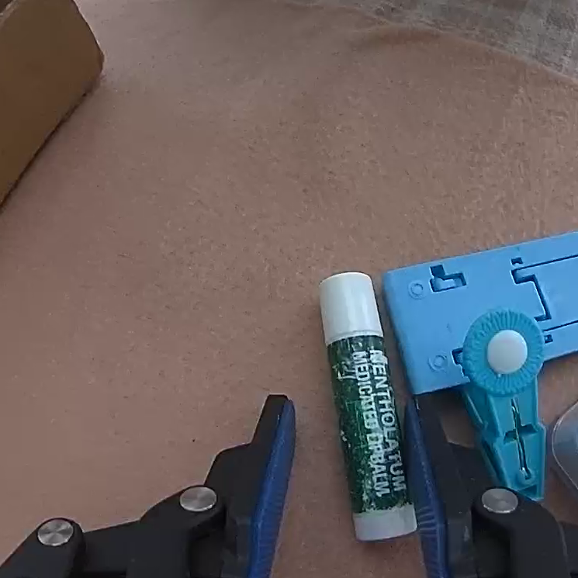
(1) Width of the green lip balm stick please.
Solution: 0.015 m
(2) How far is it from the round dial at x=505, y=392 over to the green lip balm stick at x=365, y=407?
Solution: 0.034 m
